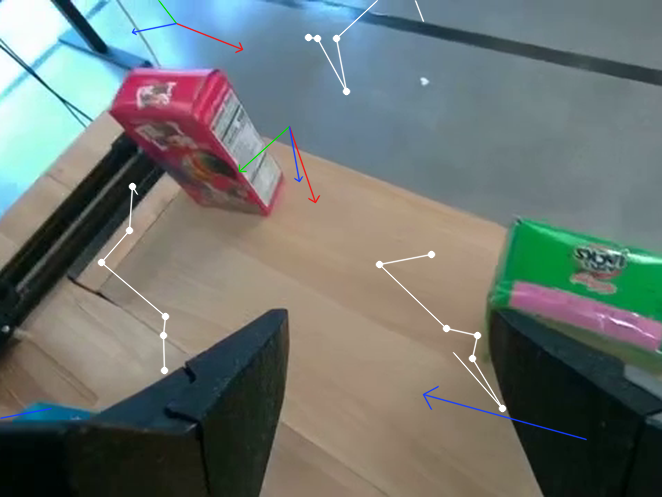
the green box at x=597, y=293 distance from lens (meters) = 0.167
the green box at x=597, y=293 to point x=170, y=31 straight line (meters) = 2.731
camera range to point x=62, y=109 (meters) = 2.305
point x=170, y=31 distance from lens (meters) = 2.432
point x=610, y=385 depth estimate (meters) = 0.064
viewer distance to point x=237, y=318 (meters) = 0.344
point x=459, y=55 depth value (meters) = 1.809
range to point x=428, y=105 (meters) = 1.730
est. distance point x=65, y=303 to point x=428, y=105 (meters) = 1.490
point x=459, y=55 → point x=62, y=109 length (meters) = 1.948
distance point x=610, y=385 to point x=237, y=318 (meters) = 0.303
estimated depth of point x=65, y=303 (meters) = 0.588
